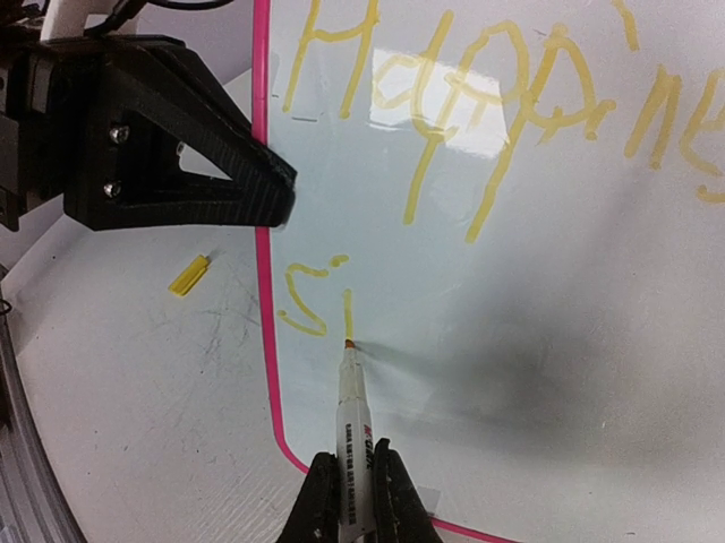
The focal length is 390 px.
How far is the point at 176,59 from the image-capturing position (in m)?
0.12

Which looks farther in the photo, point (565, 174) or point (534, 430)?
point (534, 430)

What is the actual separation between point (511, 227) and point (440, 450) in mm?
97

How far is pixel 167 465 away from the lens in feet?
0.76

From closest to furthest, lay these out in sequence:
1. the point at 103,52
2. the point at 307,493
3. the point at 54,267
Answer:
1. the point at 307,493
2. the point at 103,52
3. the point at 54,267

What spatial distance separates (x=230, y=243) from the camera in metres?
0.34

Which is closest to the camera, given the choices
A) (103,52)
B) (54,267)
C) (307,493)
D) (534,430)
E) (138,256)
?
(307,493)

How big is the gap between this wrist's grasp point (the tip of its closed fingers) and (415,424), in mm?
59

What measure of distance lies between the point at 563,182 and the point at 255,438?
0.23 meters

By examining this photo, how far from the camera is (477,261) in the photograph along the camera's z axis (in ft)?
0.37

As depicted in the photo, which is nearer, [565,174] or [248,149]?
[565,174]

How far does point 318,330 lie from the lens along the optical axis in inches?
5.84

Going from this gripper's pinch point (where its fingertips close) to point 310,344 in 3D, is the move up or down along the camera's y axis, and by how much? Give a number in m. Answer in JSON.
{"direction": "up", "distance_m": 0.022}

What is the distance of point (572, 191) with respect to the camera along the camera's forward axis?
0.09 meters

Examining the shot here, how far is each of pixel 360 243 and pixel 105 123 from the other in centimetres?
9.6

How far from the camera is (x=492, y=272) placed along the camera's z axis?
11.1cm

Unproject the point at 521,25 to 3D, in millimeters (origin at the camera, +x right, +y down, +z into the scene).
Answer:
(43, -63, 80)

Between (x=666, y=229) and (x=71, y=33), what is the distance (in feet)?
0.67

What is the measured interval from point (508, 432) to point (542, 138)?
0.10m

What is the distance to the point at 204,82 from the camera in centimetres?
12.4

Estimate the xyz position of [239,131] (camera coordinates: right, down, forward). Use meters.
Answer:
(-0.038, -0.046, 0.120)

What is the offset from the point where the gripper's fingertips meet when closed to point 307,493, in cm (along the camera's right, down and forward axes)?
(-1.2, -0.5, -2.2)

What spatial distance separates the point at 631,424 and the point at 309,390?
5.16 inches

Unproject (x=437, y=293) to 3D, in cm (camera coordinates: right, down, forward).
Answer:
(2.6, 0.7, 12.1)

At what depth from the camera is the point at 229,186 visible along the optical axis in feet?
0.44

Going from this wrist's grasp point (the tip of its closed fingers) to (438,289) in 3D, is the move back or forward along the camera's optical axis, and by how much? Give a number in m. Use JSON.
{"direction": "forward", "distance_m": 0.027}
